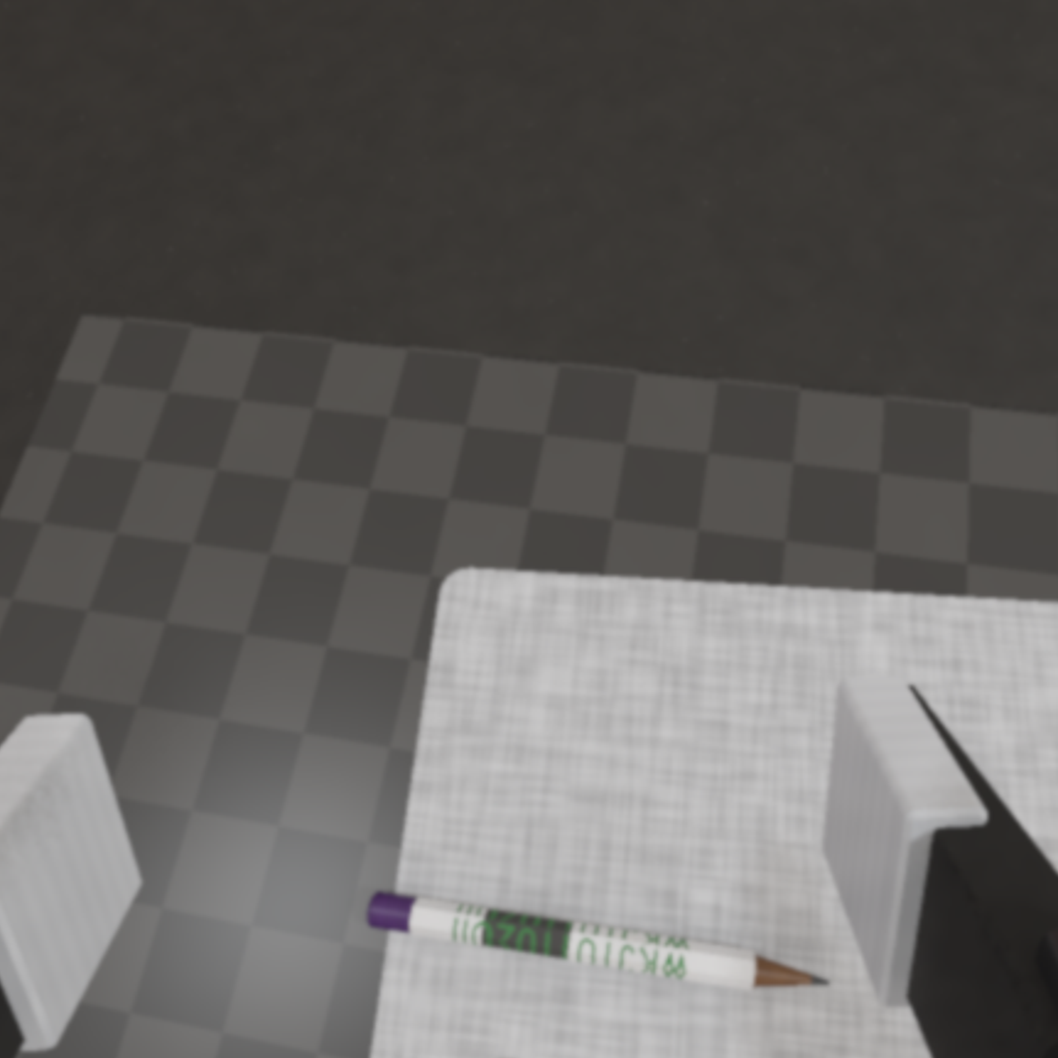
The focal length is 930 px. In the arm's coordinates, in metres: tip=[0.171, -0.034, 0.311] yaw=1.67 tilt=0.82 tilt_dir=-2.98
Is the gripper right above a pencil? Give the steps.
Pencil: pixel (583, 943)
Going straight down, the gripper lands at: (594, 866)
Offset right in the picture ≈ -0.004 m
Offset up in the picture ≈ -0.023 m
Picture right, in the arm's axes = (cos(yaw), sin(yaw)) = (cos(1.67), sin(1.67)) = (-0.099, 0.995)
Picture up, in the arm's axes = (-sin(yaw), cos(yaw)) = (-0.995, -0.099)
Move = offset right × picture right + offset up × picture up = -0.004 × (-0.099, 0.995) + (-0.023) × (-0.995, -0.099) = (0.023, -0.002) m
New position = tip + move = (0.171, -0.034) + (0.023, -0.002) = (0.194, -0.036) m
Length of the move = √(0.023² + (-0.002)²) = 0.023 m
Lined up (within 0.02 m)? 0.023 ≥ 0.02, so no
